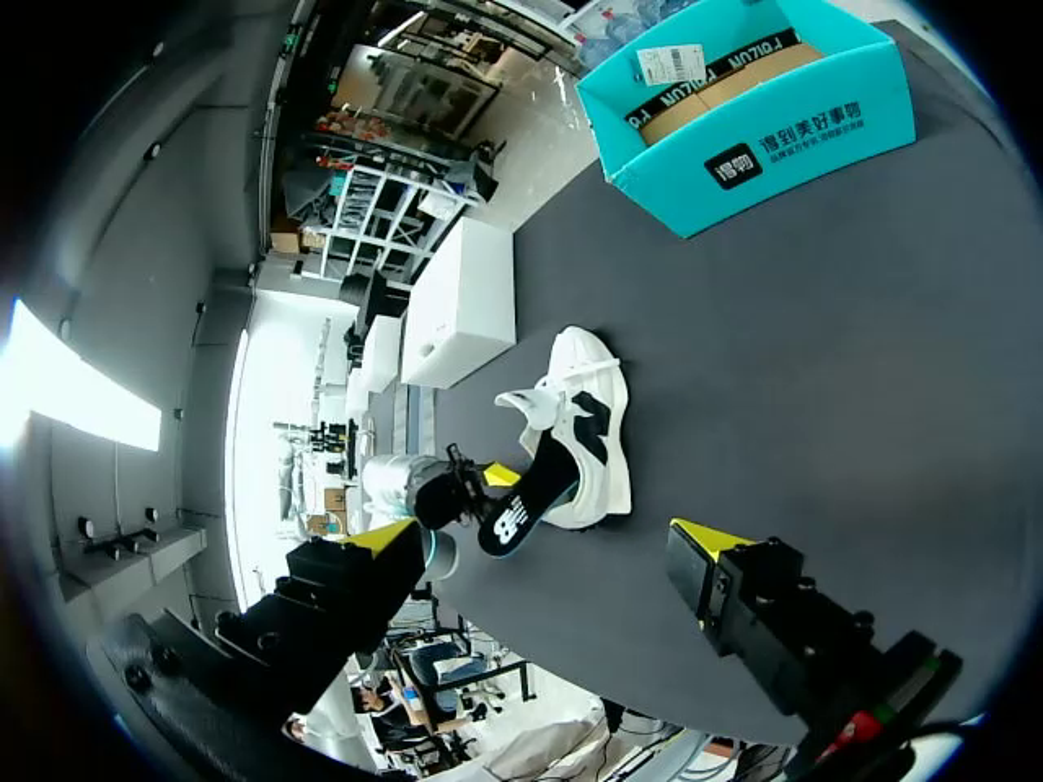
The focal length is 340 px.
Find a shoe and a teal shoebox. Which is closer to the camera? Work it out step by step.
Shoe: at (577, 403), depth ≈ 44.2 cm
Teal shoebox: at (729, 158), depth ≈ 25.4 cm
Depths: 25.4 < 44.2
Answer: teal shoebox
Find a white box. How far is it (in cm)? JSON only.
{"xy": [462, 300], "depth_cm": 63.3}
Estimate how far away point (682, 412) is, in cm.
39.5
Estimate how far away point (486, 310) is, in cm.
66.8
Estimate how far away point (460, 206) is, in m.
3.159
